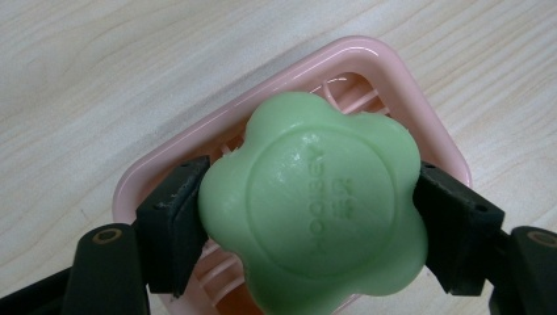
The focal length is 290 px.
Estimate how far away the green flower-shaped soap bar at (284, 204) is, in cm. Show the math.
Actual span ≈ 5.5 cm
Opposite edges: (201, 212), (411, 194)
Span in pixels = √((411 − 201)² + (212 − 194)²) = 211 px
Distance = focal length × actual span ÷ span in pixels = 290 × 5.5 ÷ 211 = 7.6 cm
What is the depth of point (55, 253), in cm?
12.6
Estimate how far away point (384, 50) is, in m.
0.11
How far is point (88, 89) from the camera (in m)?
0.13
